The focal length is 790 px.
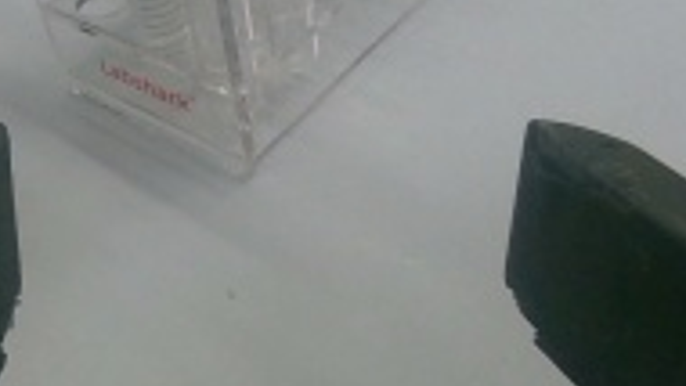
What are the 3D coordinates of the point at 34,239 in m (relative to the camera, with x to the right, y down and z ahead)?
(-0.086, 0.013, 0.208)

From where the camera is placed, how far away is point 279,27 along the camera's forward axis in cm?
21.4

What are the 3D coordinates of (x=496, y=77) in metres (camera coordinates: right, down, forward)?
(0.045, -0.035, 0.247)

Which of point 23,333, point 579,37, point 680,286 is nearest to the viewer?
point 680,286

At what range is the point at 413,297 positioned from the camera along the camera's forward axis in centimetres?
19.4

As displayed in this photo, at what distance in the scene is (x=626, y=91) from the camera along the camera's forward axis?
9.49 inches

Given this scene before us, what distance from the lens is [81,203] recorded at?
0.709ft

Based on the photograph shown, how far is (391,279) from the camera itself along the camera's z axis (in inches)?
7.78

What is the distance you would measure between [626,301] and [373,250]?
11.8 centimetres

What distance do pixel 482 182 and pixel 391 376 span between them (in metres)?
0.064

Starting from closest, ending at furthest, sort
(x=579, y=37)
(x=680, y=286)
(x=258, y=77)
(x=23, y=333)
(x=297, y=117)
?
(x=680, y=286) < (x=23, y=333) < (x=258, y=77) < (x=297, y=117) < (x=579, y=37)

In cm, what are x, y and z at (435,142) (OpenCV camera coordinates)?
(2.5, -1.4, 22.9)

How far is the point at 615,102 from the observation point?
23.8 centimetres

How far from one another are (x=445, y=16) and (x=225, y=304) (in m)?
0.130

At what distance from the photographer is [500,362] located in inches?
7.17

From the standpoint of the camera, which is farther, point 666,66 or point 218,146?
point 666,66

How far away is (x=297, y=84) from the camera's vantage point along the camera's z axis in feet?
0.784

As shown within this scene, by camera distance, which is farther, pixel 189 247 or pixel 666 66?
pixel 666 66

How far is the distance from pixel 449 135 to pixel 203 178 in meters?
0.071

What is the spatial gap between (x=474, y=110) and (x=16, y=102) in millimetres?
146

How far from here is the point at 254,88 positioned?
8.20 inches

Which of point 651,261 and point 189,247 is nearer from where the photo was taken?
point 651,261

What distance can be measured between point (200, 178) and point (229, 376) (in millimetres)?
65
